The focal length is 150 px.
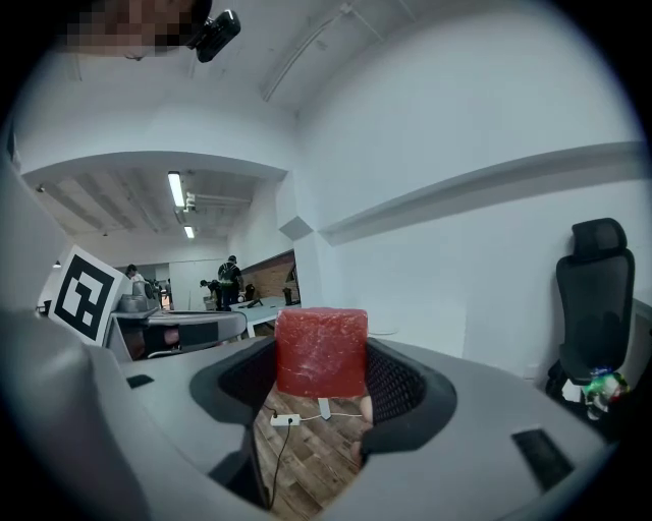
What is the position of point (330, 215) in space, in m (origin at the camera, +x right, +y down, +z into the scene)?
(0.043, -0.377, 1.240)

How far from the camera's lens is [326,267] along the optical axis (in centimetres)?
139.6

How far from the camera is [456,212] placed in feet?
2.296

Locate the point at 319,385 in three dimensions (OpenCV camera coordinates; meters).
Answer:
(-0.004, 0.094, 0.097)

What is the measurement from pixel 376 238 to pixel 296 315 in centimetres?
111.1

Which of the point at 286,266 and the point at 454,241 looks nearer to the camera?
the point at 454,241

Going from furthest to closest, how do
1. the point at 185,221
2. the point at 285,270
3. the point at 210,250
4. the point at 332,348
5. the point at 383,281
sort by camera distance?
the point at 210,250
the point at 185,221
the point at 285,270
the point at 383,281
the point at 332,348

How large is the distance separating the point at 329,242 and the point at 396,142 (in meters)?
0.975

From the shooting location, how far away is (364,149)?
933 mm

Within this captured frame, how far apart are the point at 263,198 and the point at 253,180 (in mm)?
723

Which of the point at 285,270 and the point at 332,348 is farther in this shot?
the point at 285,270

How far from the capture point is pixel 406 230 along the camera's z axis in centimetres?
93.9

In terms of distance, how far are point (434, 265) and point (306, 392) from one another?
0.997 metres

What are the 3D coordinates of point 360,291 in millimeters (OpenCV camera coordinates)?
(292, 260, 1262)

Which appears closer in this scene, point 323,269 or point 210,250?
point 323,269

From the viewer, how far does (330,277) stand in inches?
55.51

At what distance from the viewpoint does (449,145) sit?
547 mm

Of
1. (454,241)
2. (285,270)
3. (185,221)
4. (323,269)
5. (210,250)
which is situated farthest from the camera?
(210,250)

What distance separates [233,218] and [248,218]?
56.72 inches

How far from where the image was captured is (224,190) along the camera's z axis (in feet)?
9.575

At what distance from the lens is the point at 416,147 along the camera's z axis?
68.1 centimetres

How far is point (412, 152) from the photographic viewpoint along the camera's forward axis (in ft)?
2.312

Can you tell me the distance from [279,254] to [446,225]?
1971 mm
